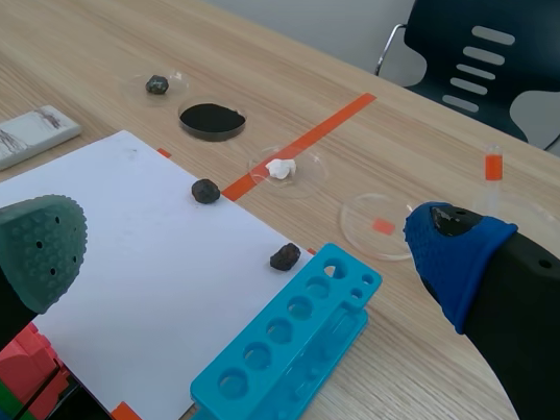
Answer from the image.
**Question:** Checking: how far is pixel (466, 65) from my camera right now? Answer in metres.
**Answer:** 1.162 metres

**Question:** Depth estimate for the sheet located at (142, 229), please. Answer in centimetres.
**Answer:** 39.9 centimetres

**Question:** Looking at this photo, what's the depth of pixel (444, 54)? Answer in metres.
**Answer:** 1.160 metres

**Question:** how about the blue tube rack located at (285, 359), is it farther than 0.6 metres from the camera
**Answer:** No

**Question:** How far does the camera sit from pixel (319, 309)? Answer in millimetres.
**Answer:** 277 millimetres

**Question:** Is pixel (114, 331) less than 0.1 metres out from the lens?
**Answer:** No

